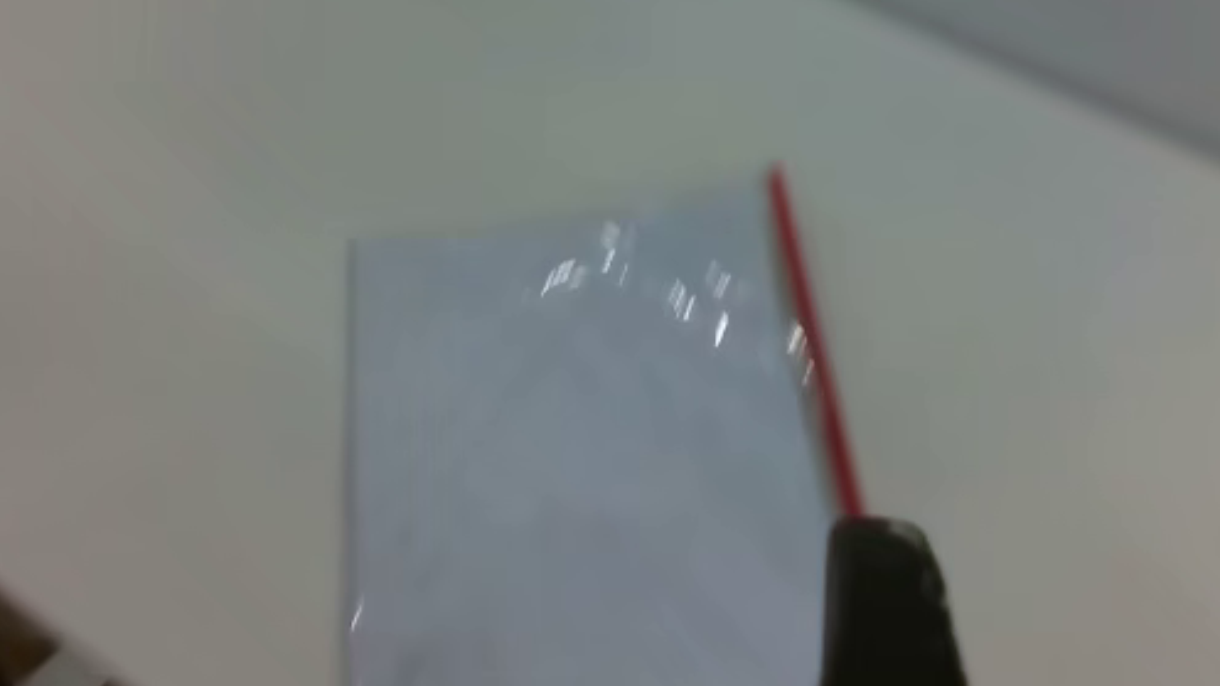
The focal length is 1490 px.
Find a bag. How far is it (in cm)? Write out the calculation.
Position in the image: (566, 473)
Edge pixels: (350, 480), (852, 480)
Size in the image = 852 - 350 = 502 px
True size: about 23.0 cm
Distance from the camera = focal length * true size / size in the image = 1490 * 23.0 / 502 = 68.3 cm
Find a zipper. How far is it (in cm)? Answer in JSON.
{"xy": [815, 347], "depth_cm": 73.9}
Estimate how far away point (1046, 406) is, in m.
0.723
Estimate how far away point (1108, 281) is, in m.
0.777
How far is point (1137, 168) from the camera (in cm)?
83.2
